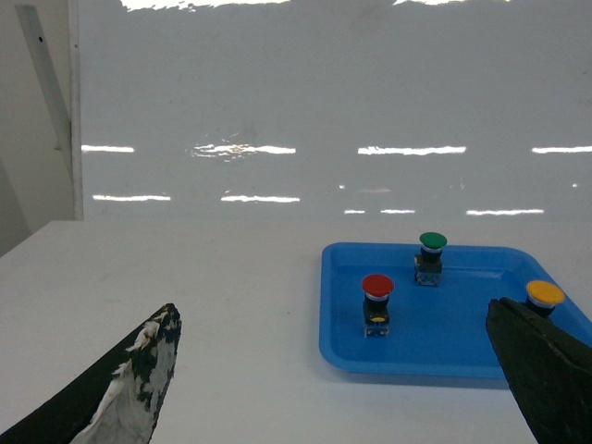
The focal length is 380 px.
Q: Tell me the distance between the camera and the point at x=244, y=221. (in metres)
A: 0.754
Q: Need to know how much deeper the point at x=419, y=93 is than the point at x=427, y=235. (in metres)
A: 0.197
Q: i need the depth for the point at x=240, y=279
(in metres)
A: 0.578
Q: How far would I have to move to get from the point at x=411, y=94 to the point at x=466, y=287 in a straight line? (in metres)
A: 0.396
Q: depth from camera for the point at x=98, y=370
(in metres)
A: 0.073
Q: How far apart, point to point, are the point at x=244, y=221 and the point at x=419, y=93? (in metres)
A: 0.428
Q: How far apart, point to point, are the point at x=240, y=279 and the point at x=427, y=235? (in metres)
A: 0.288
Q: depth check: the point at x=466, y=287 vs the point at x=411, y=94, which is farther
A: point at x=411, y=94
